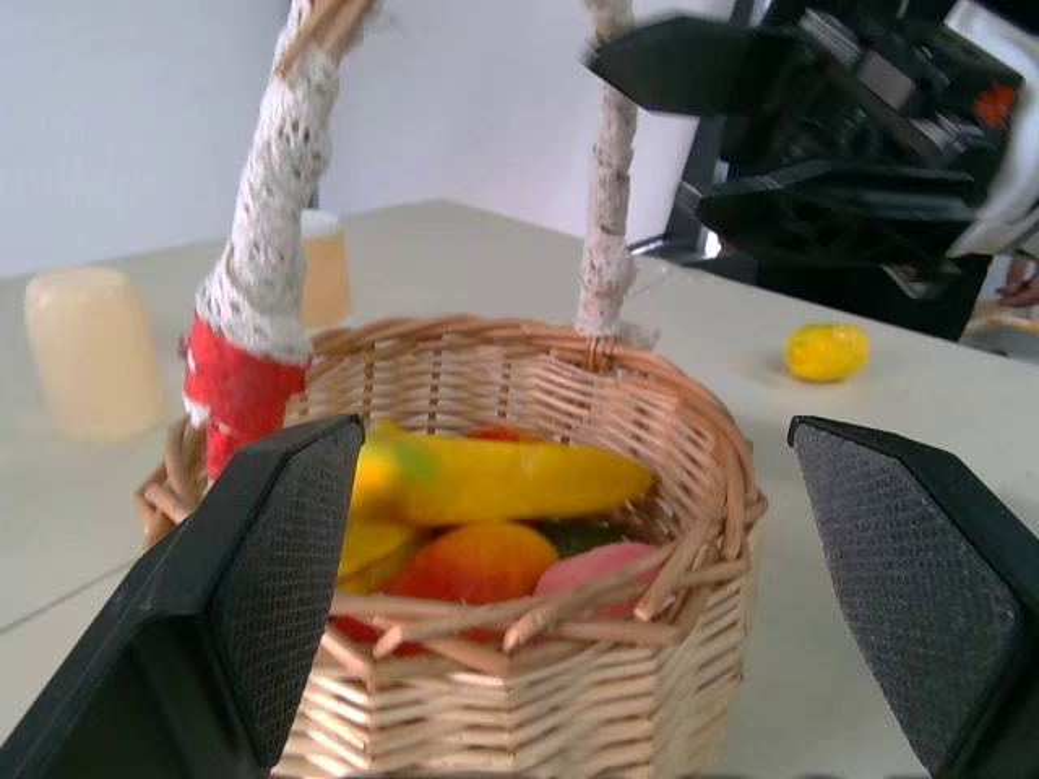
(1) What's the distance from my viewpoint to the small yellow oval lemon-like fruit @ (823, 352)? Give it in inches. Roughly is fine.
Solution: 19 in
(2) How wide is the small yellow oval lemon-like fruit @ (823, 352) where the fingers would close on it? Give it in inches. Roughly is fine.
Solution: 2 in
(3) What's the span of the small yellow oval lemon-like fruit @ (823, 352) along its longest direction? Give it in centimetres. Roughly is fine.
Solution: 6 cm
